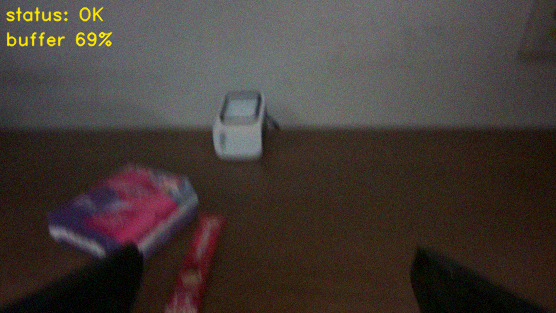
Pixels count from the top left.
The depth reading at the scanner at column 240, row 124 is 50.6 cm.
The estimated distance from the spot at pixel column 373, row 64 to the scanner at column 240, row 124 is 28.6 cm.
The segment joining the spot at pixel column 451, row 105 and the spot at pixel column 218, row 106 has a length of 49.3 cm.
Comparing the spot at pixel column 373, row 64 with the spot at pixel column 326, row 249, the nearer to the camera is the spot at pixel column 326, row 249.
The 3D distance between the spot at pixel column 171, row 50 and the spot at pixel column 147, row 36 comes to 5.8 cm.
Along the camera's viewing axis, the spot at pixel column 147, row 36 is 59.8 cm out.
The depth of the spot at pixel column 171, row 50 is 60.3 cm.
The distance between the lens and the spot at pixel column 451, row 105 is 56.4 cm.
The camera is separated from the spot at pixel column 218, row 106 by 64.8 cm.
